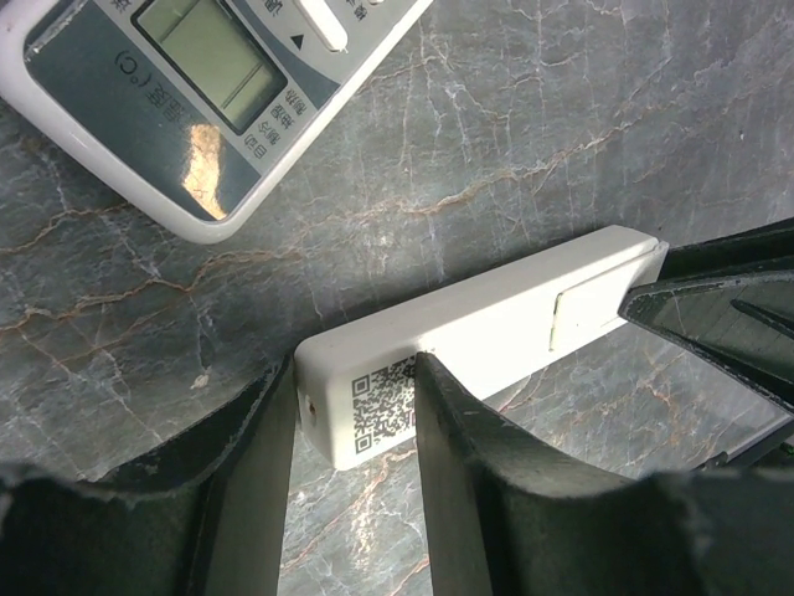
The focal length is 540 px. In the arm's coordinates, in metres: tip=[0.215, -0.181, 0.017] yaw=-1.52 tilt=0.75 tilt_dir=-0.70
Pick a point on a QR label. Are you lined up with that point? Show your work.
QR label: pixel (383, 390)
Spot straight below the gripper: (353, 366)
Offset right in the picture: about 0.004 m
Offset up in the picture: about -0.005 m
Picture right, in the arm's axes = (cos(yaw), sin(yaw)) = (cos(-1.52), sin(-1.52)) = (0.051, -0.999)
Picture up, in the arm's axes = (-sin(yaw), cos(yaw)) = (0.999, 0.051)
Move = offset right * picture right + offset up * picture up = 0.004 * (0.051, -0.999) + (-0.005) * (0.999, 0.051) = (-0.005, -0.004) m
Target = tip + move = (0.215, -0.181) + (-0.005, -0.004) = (0.210, -0.185) m
Distance to move = sqrt((-0.005)^2 + (-0.004)^2) = 0.006 m
Lined up (within 0.02 m)? 0.006 < 0.02, so yes
